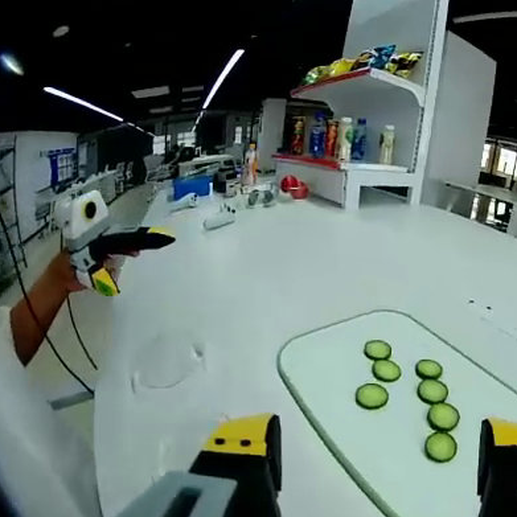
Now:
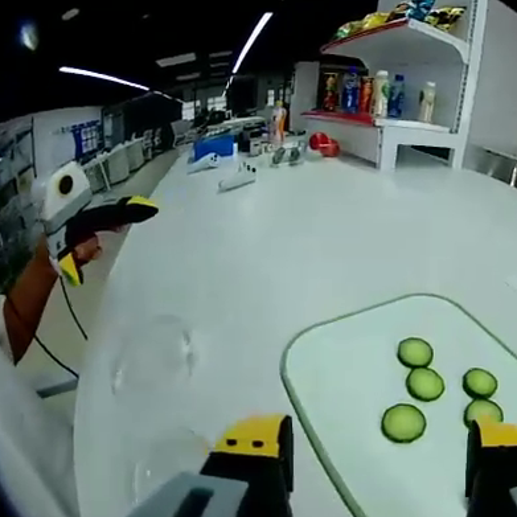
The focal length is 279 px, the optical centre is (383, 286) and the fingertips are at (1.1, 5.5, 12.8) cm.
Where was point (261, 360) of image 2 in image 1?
[258, 363]
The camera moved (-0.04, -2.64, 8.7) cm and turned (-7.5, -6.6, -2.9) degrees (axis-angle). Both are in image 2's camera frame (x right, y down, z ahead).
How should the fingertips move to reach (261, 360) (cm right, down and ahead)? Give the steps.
Same point in image 1: (258, 363)
Lens distortion: large, but it mostly cancels out here
Without the rotation = (258, 363) rotated by (7.5, 6.6, 2.9) degrees = (295, 317)
Disparity in y = 317 − 360 = -43 px
Pixels from centre = 317 − 286 = 31 px
Depth = (focal length × move down − pixels from centre × move ahead) / disparity = (279 × (-2.64) − 31 × 8.7) / (-43) = (-736.56 − 269.7) / (-43) = -1006.26 / (-43) = 23.4 cm
Right of the camera ≈ -11.4 cm
Down from the camera ≈ 6.8 cm
From the fingertips = (right, down, depth) − fingertips = (-11.4, 6.8, 23.4) − (1.1, 5.5, 12.8) = (-12.5, 1.3, 10.6) cm
Would closing now pinch that exact spot? no
